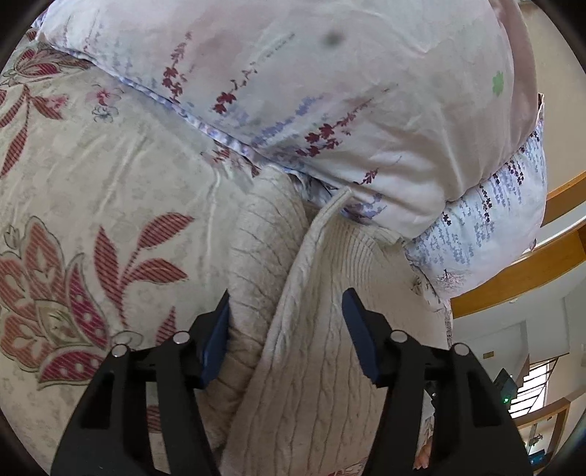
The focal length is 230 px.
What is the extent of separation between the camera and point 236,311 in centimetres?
9.8

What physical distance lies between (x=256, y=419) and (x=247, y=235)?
9.5 cm

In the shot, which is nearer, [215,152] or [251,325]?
[251,325]

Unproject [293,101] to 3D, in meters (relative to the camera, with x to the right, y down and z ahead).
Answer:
(0.001, -0.077, 0.110)

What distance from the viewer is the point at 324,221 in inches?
5.78

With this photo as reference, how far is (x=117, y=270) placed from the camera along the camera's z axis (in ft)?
0.270

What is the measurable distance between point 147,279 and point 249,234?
2.28 inches

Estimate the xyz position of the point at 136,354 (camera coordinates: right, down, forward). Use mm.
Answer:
(-60, 45, 64)

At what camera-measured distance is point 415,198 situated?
191 millimetres

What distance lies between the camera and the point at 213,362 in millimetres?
72

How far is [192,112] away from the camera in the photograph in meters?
0.125

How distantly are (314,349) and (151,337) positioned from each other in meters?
0.090

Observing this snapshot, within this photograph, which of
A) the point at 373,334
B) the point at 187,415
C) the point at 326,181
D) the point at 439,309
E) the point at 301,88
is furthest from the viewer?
the point at 439,309

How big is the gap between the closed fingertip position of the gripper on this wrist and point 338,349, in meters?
0.048

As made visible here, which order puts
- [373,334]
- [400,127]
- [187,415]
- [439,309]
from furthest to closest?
[439,309]
[400,127]
[373,334]
[187,415]

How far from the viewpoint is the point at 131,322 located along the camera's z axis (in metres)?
0.079

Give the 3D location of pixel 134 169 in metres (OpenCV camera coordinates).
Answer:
(-0.090, -0.040, 0.102)

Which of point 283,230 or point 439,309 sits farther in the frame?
point 439,309

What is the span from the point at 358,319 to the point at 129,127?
0.172 metres

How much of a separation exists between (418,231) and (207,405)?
26.6 cm

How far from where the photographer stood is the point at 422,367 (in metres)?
0.058

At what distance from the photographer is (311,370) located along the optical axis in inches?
4.50

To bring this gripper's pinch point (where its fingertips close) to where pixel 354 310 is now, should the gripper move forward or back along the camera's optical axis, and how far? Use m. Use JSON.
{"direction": "back", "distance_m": 0.030}

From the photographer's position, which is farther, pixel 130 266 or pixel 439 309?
pixel 439 309

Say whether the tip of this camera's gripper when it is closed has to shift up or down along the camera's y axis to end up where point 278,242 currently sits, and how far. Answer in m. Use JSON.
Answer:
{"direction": "up", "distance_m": 0.033}

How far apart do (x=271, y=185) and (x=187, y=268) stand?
6.9 cm

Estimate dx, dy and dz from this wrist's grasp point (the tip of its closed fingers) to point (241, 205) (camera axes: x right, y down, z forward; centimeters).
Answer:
(-3.4, -5.8, 2.0)
